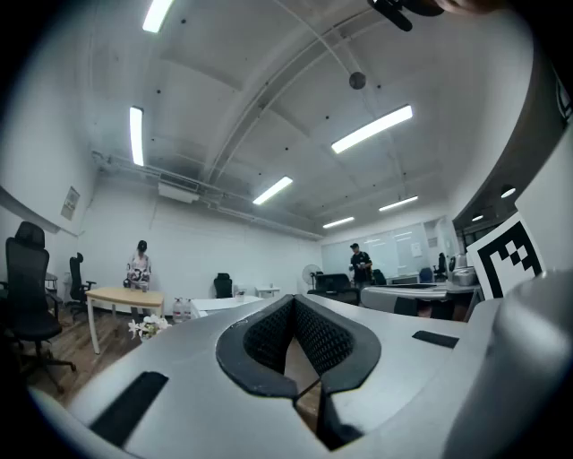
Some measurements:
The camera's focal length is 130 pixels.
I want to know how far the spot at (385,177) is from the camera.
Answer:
354.4 centimeters
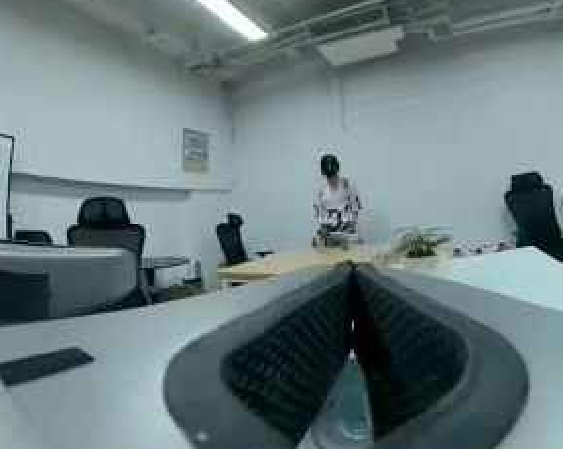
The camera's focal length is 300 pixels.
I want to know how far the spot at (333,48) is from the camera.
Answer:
282.9 centimeters
